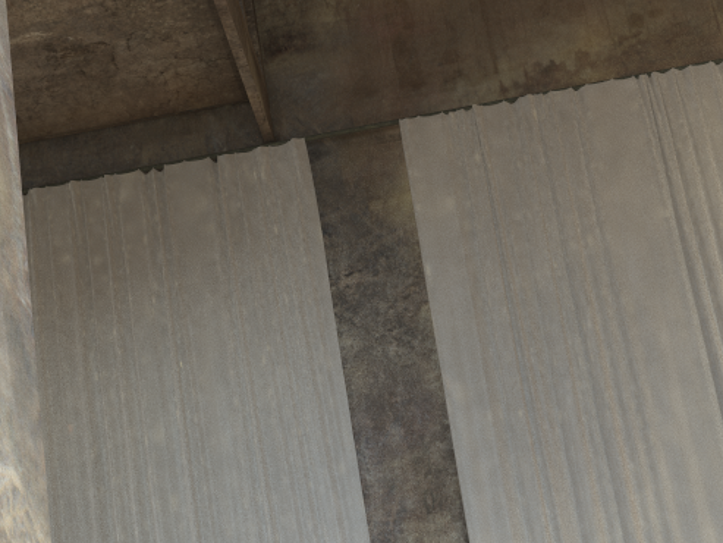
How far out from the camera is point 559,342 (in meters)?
12.4

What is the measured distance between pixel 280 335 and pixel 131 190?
91.6 inches

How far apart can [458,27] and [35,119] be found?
4520 mm

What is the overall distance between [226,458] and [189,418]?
0.58 meters

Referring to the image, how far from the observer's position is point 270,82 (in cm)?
1438

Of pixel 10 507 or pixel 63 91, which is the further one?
pixel 63 91

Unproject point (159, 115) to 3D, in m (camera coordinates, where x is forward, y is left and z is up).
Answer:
(14.30, 2.11, 1.59)

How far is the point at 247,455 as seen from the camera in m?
12.3

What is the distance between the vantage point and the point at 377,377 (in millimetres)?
12684

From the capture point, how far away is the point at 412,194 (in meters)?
13.4

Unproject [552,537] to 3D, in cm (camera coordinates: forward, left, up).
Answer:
(1159, -175, -242)

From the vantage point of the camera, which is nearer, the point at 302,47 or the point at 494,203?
the point at 494,203

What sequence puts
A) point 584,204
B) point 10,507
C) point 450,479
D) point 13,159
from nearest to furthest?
point 10,507 < point 13,159 < point 450,479 < point 584,204

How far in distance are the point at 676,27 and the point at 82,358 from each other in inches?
277

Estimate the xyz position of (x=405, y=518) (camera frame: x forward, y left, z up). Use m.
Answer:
(11.98, -0.40, -2.31)

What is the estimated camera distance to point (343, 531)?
11.9 metres

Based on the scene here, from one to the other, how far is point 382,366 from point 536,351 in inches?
59.9

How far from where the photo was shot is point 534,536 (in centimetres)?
1159

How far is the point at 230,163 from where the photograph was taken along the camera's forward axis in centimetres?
1379

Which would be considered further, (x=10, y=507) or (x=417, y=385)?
(x=417, y=385)

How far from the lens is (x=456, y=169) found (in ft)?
44.1

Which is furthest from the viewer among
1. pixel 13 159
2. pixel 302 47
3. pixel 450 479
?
pixel 302 47

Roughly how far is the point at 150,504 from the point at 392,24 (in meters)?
5.80
